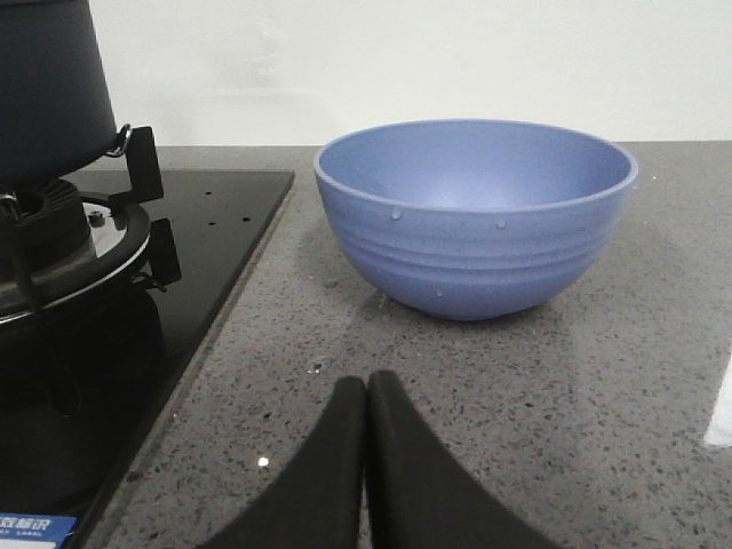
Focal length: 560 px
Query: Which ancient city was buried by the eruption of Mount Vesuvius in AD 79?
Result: Pompeii was buried by the eruption.
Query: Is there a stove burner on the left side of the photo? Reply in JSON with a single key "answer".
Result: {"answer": "yes"}
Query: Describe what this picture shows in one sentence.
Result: A blue bowl sits on a speckled grey countertop beside a black stove with a dark pot on its burner, and dark gripper fingers reach in from the bottom.
Query: Depth of the empty blue bowl at (477,213) from the viewer?
Result: 19.7 centimetres
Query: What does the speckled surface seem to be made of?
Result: Stone, possibly granite
Query: how wide the empty blue bowl at (477,213) is?
Result: 12.0 centimetres
